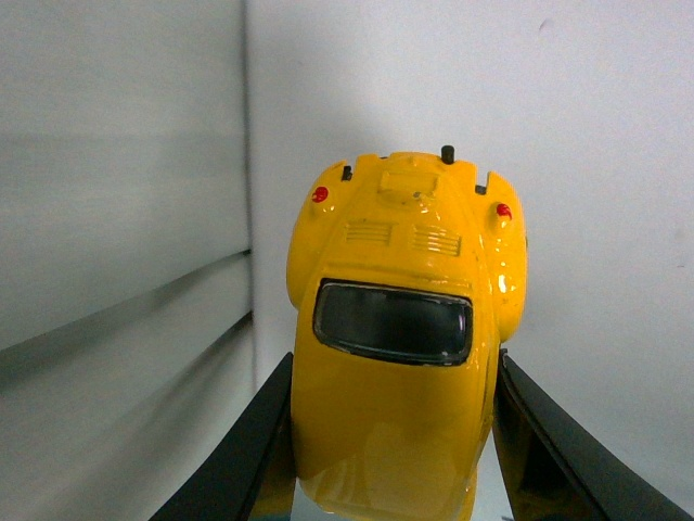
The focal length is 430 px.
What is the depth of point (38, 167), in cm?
9.3
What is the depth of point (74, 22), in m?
0.097
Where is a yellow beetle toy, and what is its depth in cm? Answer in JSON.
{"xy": [403, 358], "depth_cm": 7.0}
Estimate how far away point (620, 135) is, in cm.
14.3
